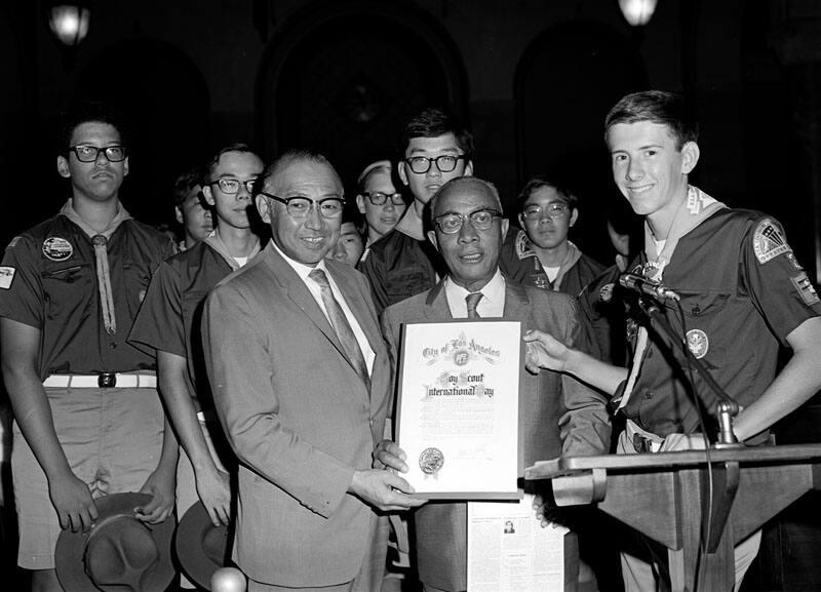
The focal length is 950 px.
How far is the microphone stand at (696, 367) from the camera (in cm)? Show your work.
Endpoints: (639, 304), (738, 443)
Actual size ≈ 39.1 cm
Size in the image = √((738 − 639)² + (443 − 304)²) = 171 px
Distance from the camera = focal length × actual size / size in the image = 950 × 39.1 / 171 = 217.2 cm
